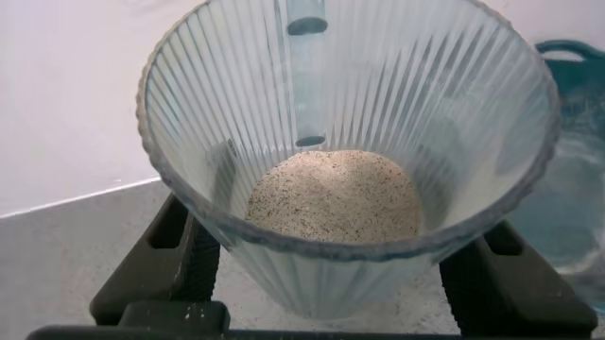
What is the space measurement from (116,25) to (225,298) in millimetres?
296

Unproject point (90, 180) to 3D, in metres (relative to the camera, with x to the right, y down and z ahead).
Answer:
(-0.327, 0.019, 0.480)

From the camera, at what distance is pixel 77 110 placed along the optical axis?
371 mm

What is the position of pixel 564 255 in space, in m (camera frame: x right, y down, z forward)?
(0.219, 0.071, 0.247)

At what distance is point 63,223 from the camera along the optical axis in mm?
493

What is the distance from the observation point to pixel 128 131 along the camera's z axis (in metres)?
0.40

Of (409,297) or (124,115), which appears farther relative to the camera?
(124,115)

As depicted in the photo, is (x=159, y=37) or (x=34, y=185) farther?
(x=34, y=185)

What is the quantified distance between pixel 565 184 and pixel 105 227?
0.57m

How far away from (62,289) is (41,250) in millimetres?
106

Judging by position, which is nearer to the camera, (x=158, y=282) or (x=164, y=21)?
(x=158, y=282)

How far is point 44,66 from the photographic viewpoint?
1.058 ft

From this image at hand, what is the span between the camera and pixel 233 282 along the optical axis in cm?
33.5

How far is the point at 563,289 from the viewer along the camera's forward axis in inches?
2.60

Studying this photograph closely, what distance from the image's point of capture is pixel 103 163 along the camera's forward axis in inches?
17.66

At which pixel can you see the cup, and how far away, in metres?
(350,142), 0.161 metres

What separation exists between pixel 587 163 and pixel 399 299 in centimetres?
21.1

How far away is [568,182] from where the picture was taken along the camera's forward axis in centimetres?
27.5
